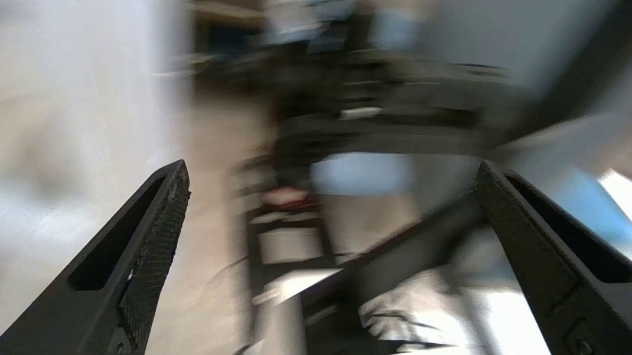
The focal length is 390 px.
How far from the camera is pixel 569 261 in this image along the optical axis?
0.248 feet

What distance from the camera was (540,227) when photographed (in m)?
0.087

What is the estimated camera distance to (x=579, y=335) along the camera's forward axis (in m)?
0.074

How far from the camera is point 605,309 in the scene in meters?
0.068

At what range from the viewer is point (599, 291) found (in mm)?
69

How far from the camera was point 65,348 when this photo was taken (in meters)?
0.056

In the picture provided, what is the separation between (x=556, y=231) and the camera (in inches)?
3.59
